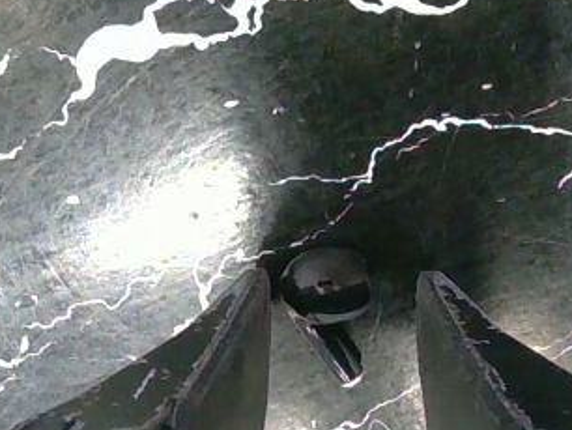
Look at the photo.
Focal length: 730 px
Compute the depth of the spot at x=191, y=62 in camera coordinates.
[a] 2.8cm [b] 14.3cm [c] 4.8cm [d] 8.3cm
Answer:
[b] 14.3cm
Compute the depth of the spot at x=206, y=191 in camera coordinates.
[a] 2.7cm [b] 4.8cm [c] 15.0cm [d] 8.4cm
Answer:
[c] 15.0cm
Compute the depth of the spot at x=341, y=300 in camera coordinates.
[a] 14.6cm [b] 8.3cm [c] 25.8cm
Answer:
[a] 14.6cm
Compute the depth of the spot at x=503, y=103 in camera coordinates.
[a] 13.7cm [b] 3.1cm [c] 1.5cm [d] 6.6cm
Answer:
[a] 13.7cm
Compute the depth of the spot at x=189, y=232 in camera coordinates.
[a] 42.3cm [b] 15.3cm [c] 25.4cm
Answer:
[b] 15.3cm
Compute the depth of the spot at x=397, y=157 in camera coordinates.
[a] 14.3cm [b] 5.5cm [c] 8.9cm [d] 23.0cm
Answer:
[a] 14.3cm
